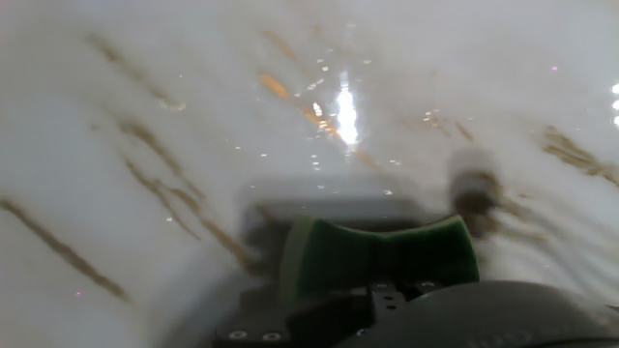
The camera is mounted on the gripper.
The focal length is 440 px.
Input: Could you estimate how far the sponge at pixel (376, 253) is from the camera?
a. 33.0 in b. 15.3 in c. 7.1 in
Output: c
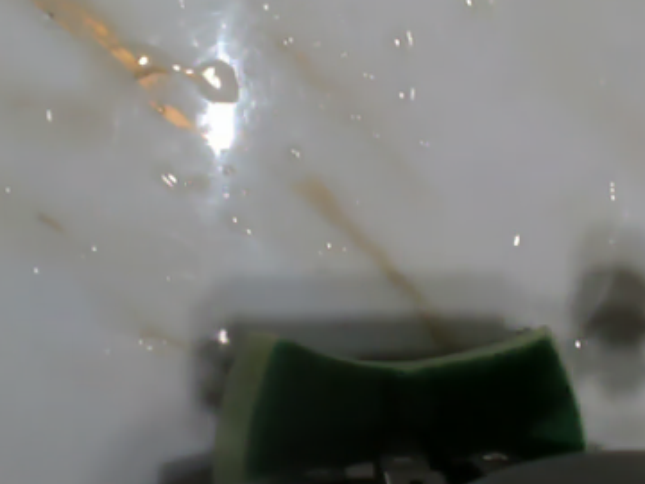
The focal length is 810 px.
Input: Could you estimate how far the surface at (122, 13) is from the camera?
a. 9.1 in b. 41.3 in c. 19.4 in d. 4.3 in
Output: a
